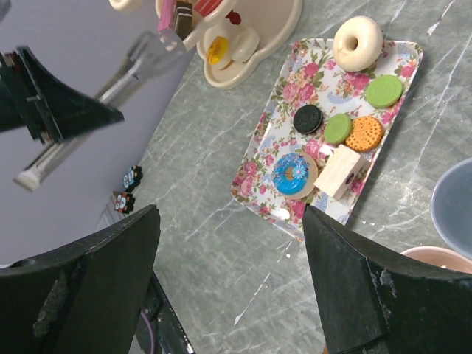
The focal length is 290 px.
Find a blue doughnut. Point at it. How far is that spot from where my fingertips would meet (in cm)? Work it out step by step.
Where the fingertips would meet: pixel (231, 211), depth ≈ 14.9 cm
Blue doughnut: pixel (292, 160), depth ≈ 41.8 cm
Forward = object depth - fingertip depth = 41.8 - 14.9 = 26.9 cm
Right of the fingertips ≈ 7.9 cm
Down from the fingertips ≈ -4.0 cm
Total distance = √(forward² + right² + down²) = √(26.9² + 7.9² + (-4.0)²) = 28.3 cm
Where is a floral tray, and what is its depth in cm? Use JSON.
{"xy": [312, 79], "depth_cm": 46.8}
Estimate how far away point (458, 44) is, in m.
0.343
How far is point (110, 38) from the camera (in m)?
0.649
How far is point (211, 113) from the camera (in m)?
0.629
